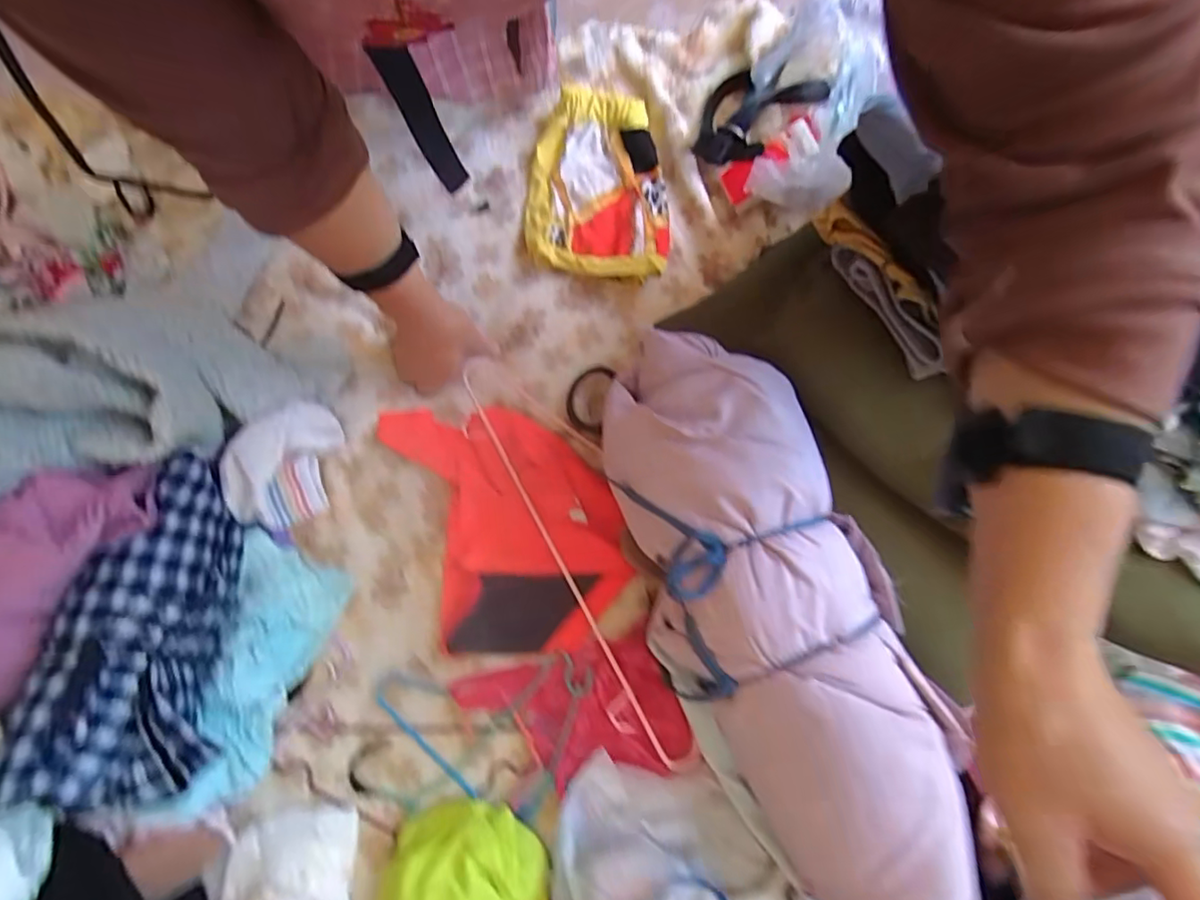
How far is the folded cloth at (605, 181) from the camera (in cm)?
65.7
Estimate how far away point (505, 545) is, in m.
0.58
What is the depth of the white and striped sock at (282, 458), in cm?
58.3
